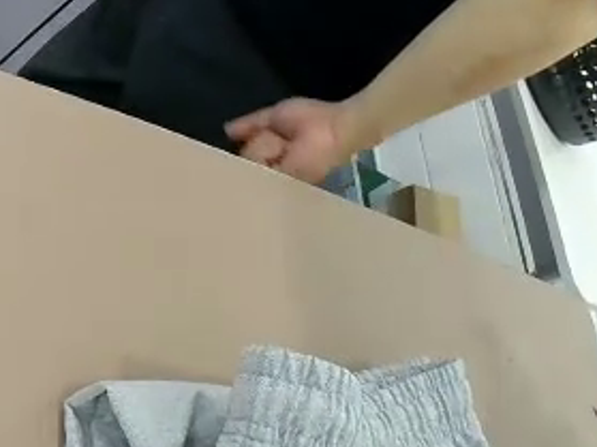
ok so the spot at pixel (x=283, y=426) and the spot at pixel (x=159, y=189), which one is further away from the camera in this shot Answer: spot at pixel (x=159, y=189)
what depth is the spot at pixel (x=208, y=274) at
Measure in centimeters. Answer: 38.4
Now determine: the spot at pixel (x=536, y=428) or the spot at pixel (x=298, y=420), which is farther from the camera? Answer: spot at pixel (x=536, y=428)
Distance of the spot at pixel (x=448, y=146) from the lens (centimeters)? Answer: 222.3
